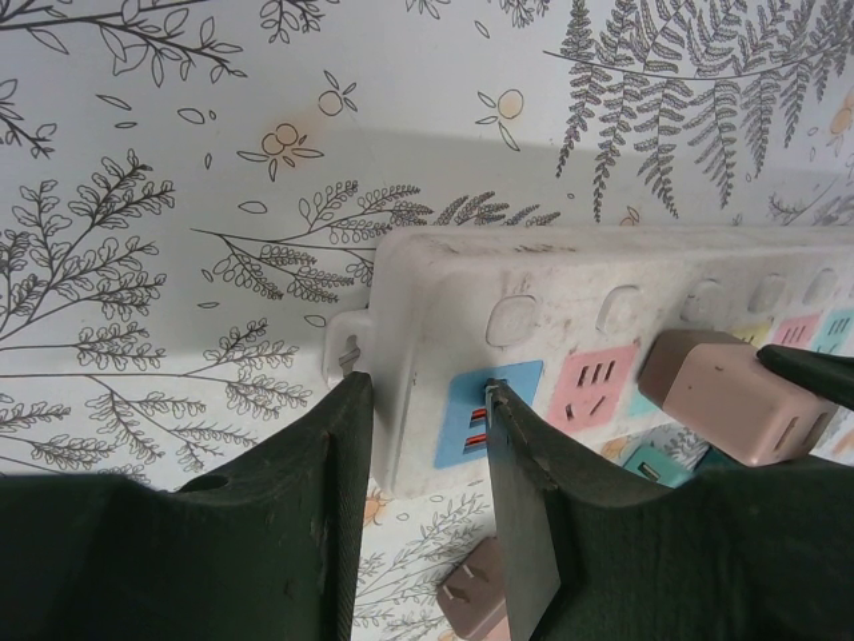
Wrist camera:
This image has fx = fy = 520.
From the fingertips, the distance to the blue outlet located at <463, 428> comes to 2 cm.
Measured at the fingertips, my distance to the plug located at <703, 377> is 9 cm.
